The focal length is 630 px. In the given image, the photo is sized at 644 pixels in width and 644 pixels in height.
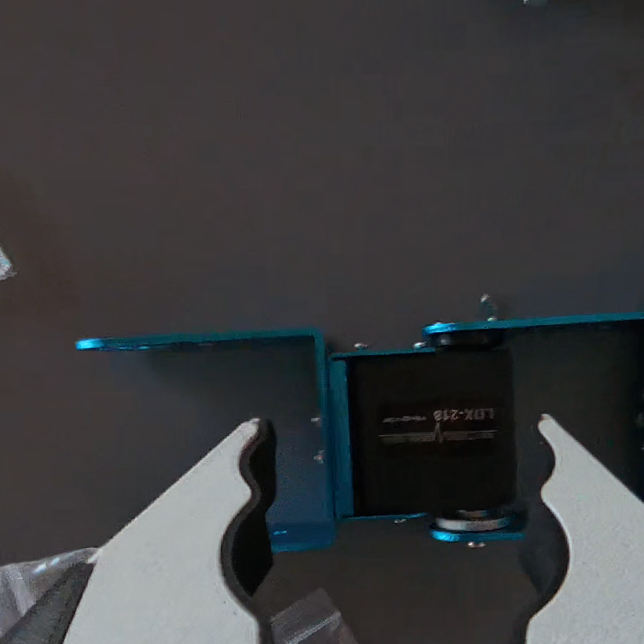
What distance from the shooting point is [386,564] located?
6.95 inches

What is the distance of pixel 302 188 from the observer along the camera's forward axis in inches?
7.46

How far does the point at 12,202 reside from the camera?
19.8 centimetres

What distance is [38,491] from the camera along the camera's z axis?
19.0 centimetres

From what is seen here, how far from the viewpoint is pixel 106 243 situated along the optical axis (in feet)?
0.637

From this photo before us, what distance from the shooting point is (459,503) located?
0.501ft

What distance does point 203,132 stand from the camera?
19.4 cm

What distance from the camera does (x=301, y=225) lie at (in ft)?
0.619

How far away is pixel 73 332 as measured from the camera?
0.193 metres
